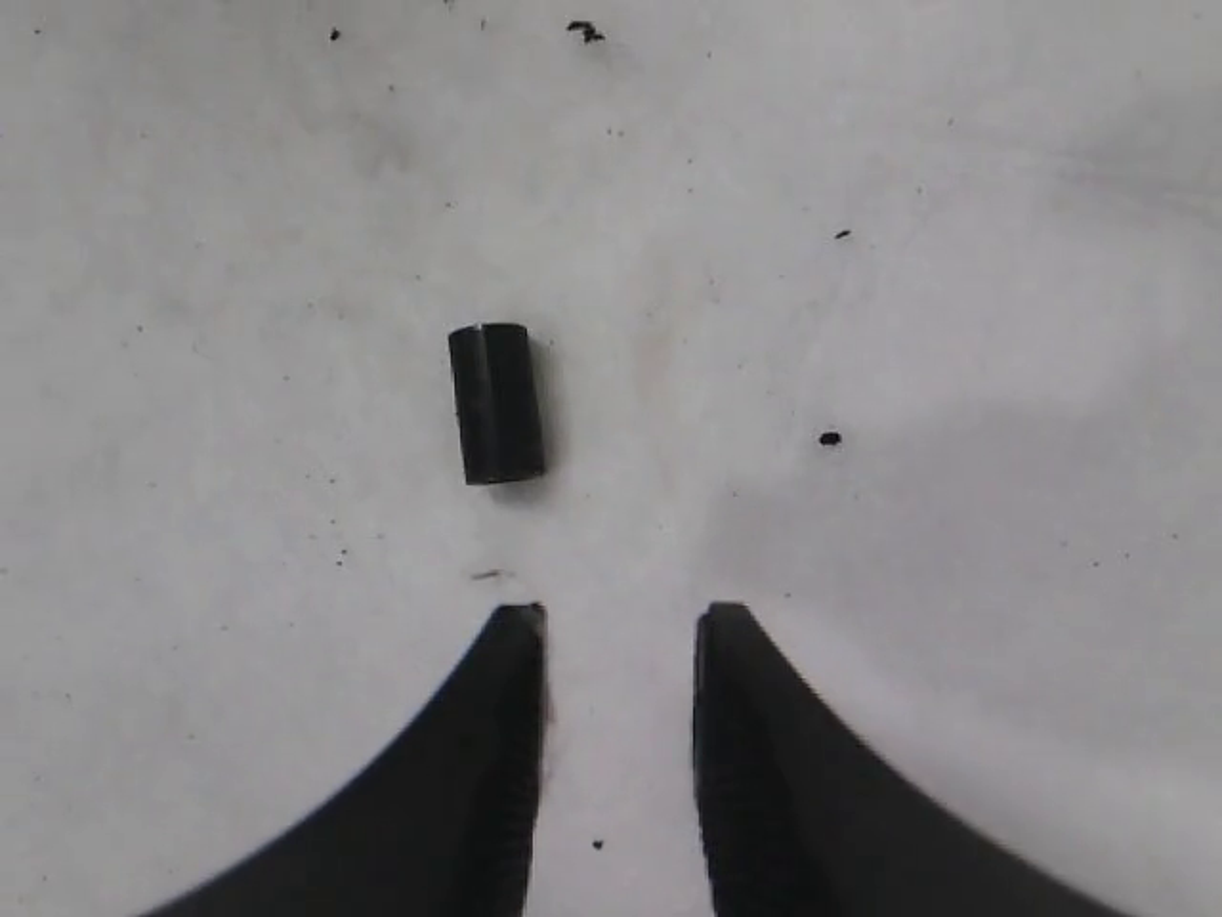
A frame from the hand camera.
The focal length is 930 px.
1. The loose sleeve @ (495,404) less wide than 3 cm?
yes
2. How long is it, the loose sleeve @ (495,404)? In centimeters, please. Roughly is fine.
~4 cm
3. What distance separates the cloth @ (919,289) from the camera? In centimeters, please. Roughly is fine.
~20 cm
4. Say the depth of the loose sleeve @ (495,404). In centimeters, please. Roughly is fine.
~20 cm
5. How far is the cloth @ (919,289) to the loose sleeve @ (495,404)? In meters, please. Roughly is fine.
~0.10 m
